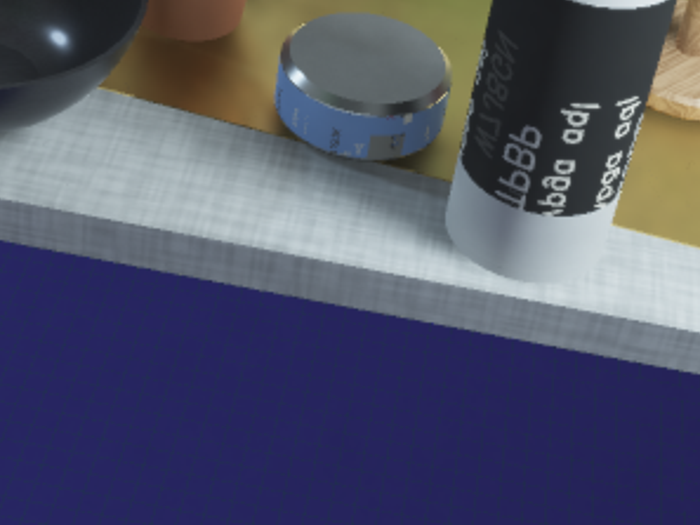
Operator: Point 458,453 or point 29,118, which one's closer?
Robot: Point 29,118
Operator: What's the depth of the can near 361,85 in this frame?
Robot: 83.9 centimeters
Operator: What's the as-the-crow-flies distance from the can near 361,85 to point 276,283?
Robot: 10.5 centimeters
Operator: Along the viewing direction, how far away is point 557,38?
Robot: 71.7 centimeters
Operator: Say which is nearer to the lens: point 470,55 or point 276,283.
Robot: Point 276,283
